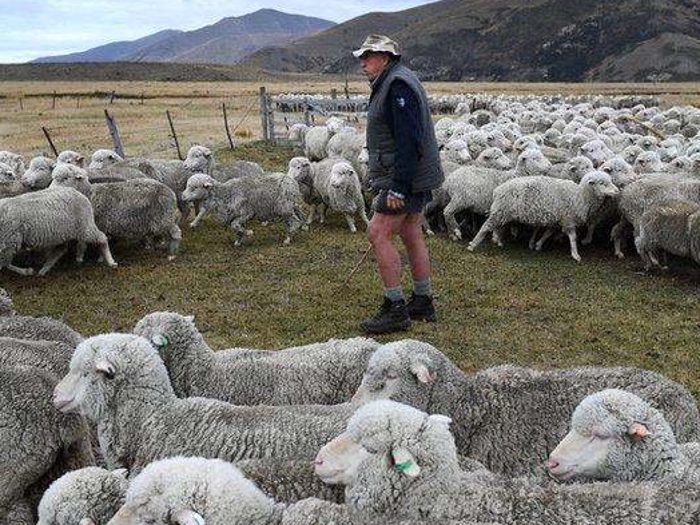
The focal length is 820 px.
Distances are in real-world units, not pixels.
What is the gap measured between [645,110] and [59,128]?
77.9 feet

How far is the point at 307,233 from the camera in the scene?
14536mm

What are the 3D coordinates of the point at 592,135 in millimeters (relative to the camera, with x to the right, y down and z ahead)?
(5550, -2899, 18916)

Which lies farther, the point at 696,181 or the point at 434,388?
the point at 696,181

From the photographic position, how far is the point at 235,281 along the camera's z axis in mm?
11435

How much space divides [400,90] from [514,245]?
5.85 metres

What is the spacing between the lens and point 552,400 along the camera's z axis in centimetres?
525

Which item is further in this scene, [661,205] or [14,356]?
[661,205]

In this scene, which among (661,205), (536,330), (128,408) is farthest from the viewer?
(661,205)

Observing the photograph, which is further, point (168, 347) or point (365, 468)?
point (168, 347)

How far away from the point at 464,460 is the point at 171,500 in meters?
1.64

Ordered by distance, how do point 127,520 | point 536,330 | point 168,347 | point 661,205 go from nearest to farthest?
point 127,520 < point 168,347 < point 536,330 < point 661,205

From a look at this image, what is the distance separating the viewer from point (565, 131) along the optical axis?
2027 cm

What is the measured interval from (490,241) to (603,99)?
2673cm

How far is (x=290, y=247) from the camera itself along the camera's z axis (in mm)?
13457

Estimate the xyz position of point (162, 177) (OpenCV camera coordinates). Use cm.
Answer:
(-347, -158, 1526)

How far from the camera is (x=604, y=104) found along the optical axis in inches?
1404

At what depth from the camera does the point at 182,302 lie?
1033 centimetres

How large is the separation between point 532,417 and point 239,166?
474 inches

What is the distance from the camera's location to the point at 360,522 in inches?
144

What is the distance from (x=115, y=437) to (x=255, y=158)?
18956mm

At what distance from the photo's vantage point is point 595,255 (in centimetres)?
1279

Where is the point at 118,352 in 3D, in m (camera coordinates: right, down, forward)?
(-1.46, 0.56, 5.16)
